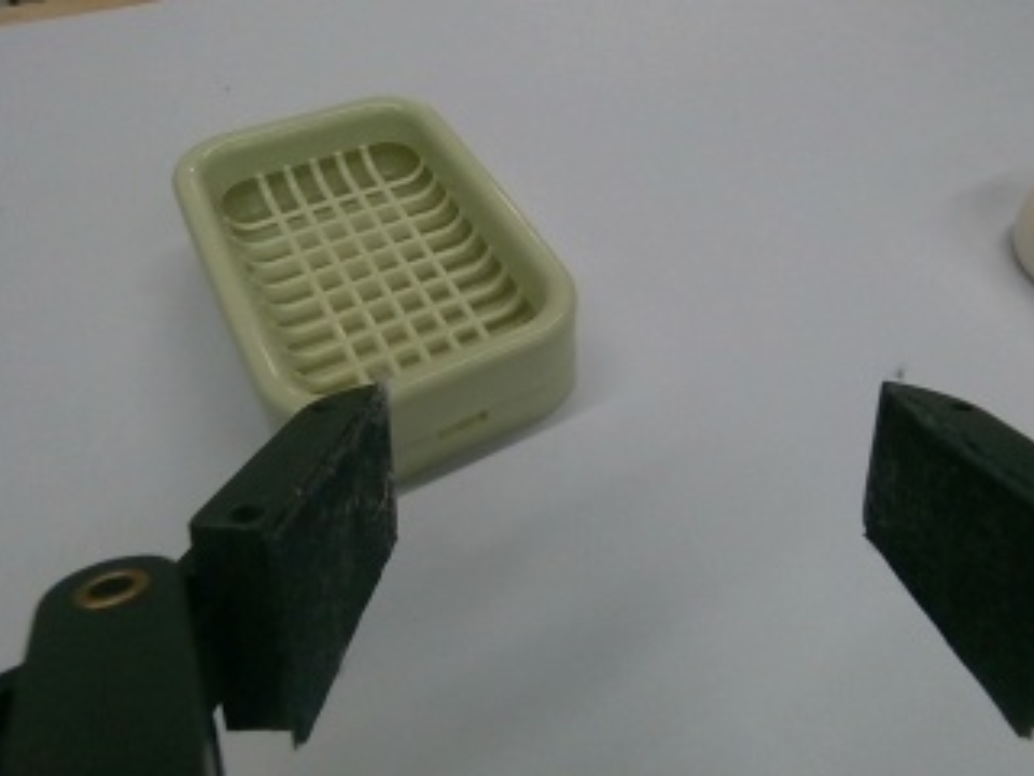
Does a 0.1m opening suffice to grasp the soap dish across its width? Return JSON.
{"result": true}
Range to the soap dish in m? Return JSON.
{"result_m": 0.209}
